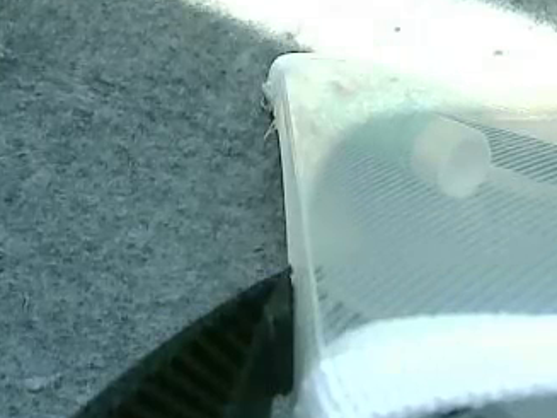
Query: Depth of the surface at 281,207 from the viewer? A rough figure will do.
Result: It's roughly 11 inches from the lens.
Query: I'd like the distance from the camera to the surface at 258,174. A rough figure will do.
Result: That's 11 inches.
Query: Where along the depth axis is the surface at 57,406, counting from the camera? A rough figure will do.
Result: Roughly 11 inches.
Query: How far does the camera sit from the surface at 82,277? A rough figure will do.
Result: Looks like 11 inches.
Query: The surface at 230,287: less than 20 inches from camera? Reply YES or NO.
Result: YES.
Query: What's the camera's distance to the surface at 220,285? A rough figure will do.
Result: About 11 inches from the camera.
